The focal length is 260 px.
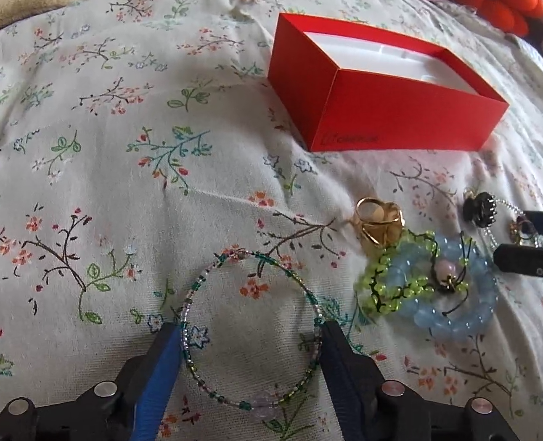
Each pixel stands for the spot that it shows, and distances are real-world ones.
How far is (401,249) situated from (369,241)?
2.0 cm

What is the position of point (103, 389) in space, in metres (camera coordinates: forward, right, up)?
(0.065, -0.045, -0.045)

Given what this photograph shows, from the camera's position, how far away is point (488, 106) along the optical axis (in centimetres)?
18.2

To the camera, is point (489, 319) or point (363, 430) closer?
point (363, 430)

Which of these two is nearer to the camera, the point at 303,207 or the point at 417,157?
the point at 303,207

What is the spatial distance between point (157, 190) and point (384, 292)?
11.7 centimetres

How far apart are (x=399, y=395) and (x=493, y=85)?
47.7 cm

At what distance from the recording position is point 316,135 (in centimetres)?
17.2

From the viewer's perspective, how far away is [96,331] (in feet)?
0.326

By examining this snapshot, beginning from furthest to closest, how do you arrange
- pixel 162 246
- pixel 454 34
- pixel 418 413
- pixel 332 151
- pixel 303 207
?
1. pixel 454 34
2. pixel 332 151
3. pixel 303 207
4. pixel 162 246
5. pixel 418 413

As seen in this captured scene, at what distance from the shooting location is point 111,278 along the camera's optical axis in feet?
0.370

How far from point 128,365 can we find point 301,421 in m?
0.064

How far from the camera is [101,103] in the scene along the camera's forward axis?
17.4cm

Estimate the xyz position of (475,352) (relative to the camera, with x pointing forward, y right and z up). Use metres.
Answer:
(0.122, 0.107, -0.065)

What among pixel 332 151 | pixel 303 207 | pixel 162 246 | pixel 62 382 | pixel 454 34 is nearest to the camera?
pixel 62 382

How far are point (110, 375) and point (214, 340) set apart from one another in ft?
0.141

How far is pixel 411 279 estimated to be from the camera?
140mm

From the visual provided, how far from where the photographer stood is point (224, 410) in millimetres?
93

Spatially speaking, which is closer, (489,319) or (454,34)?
(489,319)

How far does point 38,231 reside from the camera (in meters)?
0.120

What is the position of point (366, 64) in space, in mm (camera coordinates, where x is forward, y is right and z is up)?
(200, 71, 116)

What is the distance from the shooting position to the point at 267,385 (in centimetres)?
10.1
